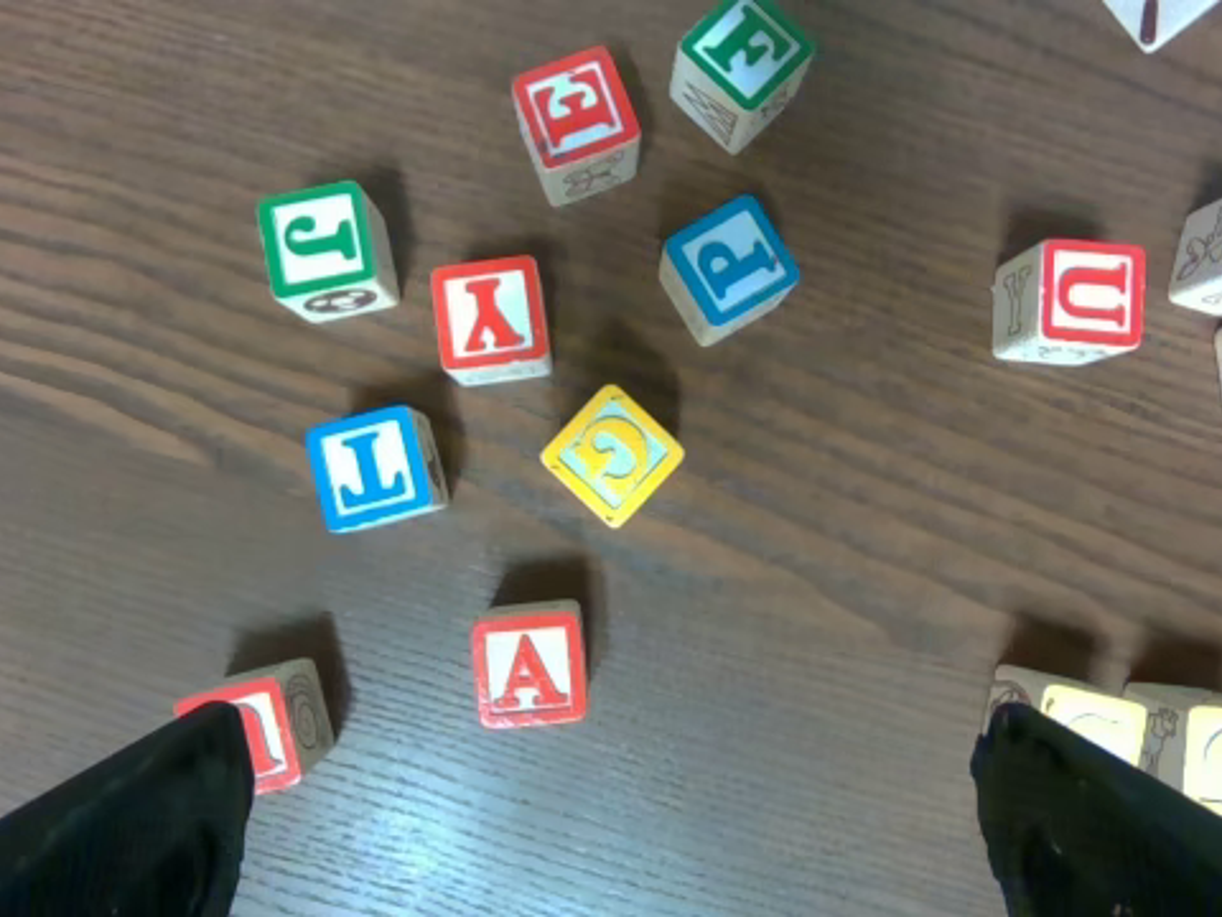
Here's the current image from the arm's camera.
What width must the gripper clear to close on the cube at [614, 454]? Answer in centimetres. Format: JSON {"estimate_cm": 3.0}
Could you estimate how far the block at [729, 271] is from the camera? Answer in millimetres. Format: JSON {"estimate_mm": 235}
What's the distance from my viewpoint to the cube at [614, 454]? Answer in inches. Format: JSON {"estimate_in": 9.1}
